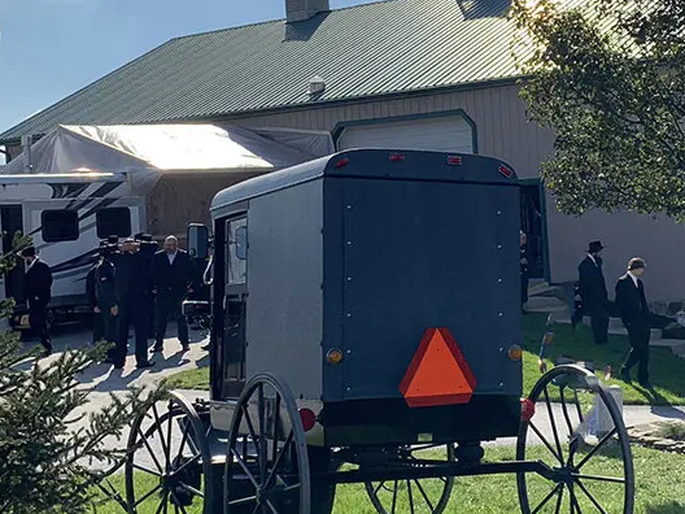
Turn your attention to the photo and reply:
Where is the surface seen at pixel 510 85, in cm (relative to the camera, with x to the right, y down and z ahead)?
(288, -295, 2459)

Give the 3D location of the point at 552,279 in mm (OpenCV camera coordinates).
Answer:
(3642, 397, 24899)

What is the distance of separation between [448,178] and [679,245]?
16.2 metres

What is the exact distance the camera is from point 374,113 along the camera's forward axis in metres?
27.5

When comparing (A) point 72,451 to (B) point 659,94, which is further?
(B) point 659,94

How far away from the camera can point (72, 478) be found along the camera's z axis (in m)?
6.10

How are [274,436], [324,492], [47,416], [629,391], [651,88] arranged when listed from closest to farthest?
1. [47,416]
2. [274,436]
3. [324,492]
4. [651,88]
5. [629,391]

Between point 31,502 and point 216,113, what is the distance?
2629cm

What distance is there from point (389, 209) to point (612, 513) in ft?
9.98

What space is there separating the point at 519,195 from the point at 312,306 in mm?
1361

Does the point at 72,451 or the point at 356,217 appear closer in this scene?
the point at 72,451

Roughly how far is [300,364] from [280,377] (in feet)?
1.03

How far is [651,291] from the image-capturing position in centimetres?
2343

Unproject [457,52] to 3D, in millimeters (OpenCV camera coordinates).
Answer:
(2208, -3933, 27658)

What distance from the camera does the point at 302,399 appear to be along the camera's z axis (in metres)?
7.53

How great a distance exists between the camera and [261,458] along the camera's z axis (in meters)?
7.39

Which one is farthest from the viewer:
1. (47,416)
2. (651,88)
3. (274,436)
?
(651,88)

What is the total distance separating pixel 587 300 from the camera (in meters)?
19.2

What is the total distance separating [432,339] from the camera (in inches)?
295

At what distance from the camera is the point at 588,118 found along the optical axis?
12.4 m

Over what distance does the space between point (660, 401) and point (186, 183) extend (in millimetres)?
12638

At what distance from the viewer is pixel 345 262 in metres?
7.38

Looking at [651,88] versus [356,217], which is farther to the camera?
[651,88]
